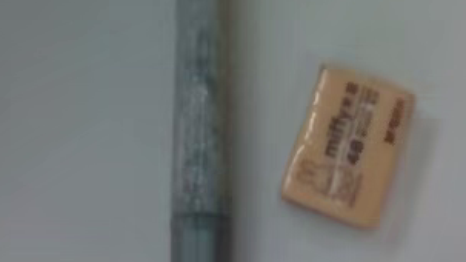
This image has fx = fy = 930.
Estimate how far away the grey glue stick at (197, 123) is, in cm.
21.6
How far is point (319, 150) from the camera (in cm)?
20.4
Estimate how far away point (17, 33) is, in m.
0.236
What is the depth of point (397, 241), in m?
0.209
